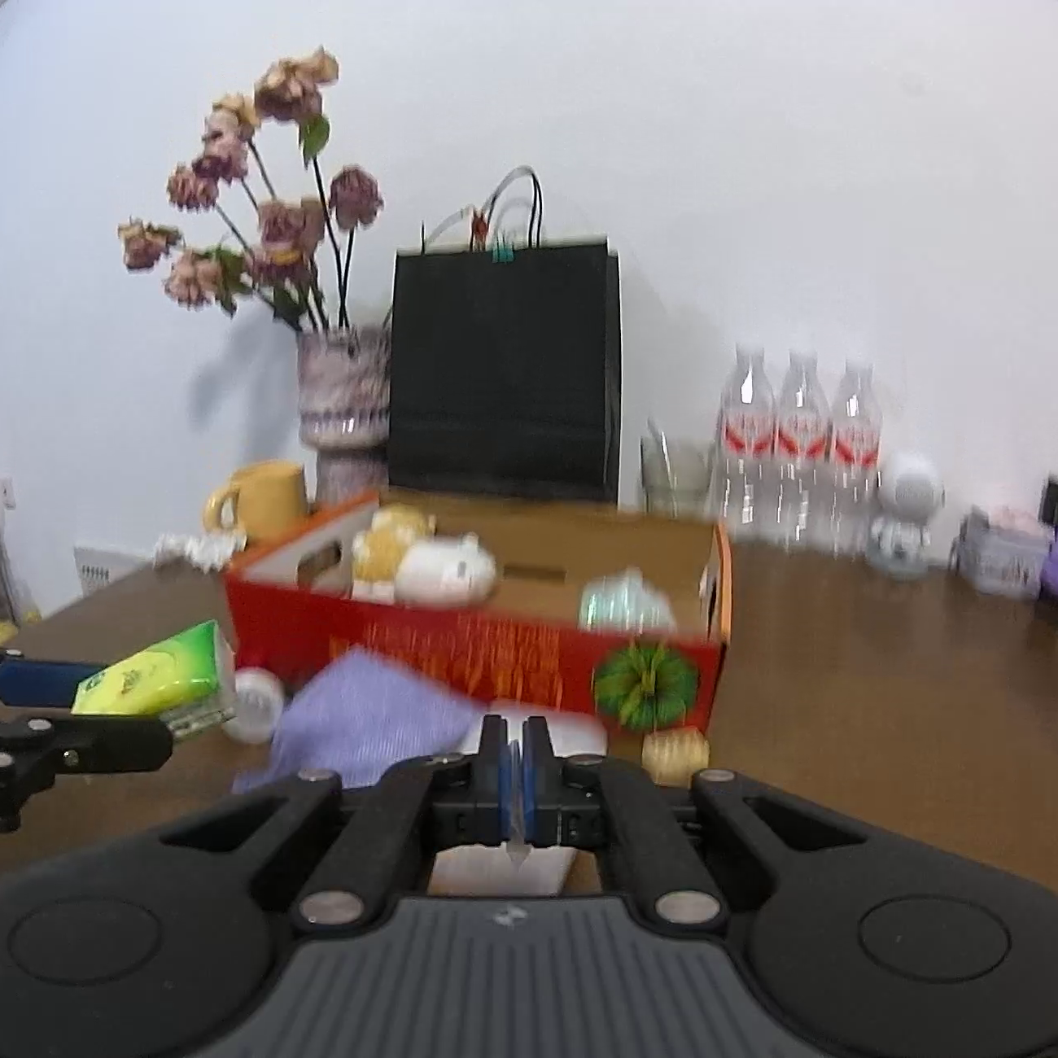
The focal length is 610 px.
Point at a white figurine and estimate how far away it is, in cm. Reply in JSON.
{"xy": [440, 570], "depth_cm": 48.2}
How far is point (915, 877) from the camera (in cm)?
5.3
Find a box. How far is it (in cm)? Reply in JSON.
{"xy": [522, 648], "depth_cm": 33.3}
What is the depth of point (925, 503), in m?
0.550
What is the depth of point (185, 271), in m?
0.546
